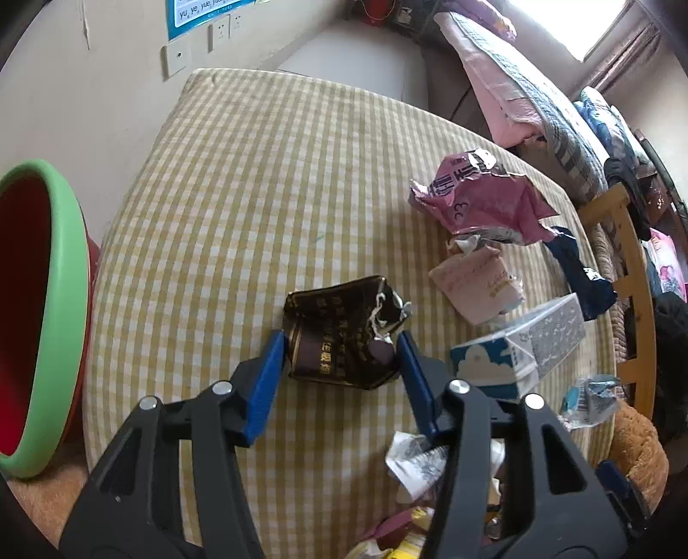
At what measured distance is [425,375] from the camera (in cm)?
8.1

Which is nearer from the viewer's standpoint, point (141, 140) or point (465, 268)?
point (465, 268)

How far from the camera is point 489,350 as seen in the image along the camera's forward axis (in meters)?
0.125

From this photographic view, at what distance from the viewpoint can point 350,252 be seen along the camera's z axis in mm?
163

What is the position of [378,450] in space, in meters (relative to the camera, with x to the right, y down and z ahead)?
(0.021, 0.103, 0.125)

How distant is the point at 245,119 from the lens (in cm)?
17.9

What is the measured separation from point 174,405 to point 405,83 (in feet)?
5.099

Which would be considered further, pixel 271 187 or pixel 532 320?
pixel 271 187

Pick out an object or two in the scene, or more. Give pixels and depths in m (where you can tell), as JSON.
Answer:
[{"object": "milk carton", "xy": [520, 348], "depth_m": 0.114}, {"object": "dark wrapper", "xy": [340, 331], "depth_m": 0.117}, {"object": "blue wrapper", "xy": [581, 275]}, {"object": "green-rimmed bin", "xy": [56, 310]}, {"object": "table", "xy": [241, 181], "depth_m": 0.158}, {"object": "pink bag", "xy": [482, 194], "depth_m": 0.165}]

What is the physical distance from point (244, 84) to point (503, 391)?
0.315m

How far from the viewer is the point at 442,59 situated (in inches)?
38.31

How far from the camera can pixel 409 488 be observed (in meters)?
0.088

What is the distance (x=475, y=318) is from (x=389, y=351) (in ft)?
0.301

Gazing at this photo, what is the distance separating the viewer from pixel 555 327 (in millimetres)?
128

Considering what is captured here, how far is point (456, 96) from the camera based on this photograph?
0.729 metres

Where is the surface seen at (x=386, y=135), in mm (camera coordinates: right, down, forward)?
(39, -122, 213)

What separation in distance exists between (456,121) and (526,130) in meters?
0.397
